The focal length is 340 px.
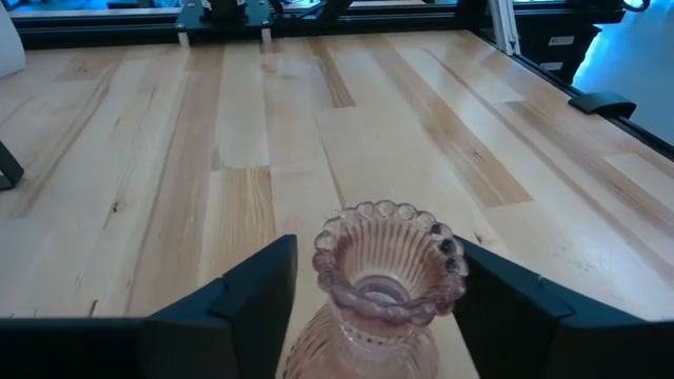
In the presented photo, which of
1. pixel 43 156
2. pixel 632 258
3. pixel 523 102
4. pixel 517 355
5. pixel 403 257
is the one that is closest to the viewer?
pixel 517 355

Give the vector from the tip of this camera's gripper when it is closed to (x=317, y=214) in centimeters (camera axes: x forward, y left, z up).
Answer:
(12.1, 2.5, 0.5)

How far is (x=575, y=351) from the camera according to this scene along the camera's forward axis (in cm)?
5.3

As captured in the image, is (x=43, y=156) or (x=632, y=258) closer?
(x=632, y=258)

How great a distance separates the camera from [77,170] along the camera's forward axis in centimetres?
26.1

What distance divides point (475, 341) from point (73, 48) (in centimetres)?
59.0

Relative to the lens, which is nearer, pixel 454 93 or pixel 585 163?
pixel 585 163

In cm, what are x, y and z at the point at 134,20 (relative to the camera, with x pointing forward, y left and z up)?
(48.0, 29.2, 24.5)

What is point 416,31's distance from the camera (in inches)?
21.61

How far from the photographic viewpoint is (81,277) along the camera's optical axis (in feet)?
0.62

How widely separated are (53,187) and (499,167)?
1.112ft

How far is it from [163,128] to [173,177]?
7.8 cm

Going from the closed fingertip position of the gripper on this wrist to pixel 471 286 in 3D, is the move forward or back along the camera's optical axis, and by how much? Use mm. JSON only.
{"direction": "back", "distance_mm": 24}

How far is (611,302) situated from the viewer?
0.18m

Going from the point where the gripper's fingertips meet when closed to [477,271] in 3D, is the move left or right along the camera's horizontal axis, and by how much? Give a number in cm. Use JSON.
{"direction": "right", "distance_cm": 2.3}

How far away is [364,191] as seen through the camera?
25.0 centimetres

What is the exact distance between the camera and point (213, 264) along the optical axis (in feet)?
0.65

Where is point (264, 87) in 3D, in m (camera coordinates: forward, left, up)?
(0.377, 0.083, 0.116)

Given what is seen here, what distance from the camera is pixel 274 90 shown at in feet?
1.23

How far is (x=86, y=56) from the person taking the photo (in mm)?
439

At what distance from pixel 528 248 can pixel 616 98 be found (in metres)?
0.26

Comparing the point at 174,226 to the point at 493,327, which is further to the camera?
the point at 174,226

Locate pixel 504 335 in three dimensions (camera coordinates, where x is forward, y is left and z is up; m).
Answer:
(0.072, -0.035, -0.030)

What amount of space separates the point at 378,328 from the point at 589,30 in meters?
0.73

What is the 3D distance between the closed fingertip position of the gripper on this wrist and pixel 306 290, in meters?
0.09

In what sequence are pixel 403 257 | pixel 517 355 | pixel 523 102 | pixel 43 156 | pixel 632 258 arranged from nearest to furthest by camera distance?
1. pixel 517 355
2. pixel 403 257
3. pixel 632 258
4. pixel 43 156
5. pixel 523 102

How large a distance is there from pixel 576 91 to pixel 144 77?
0.50m
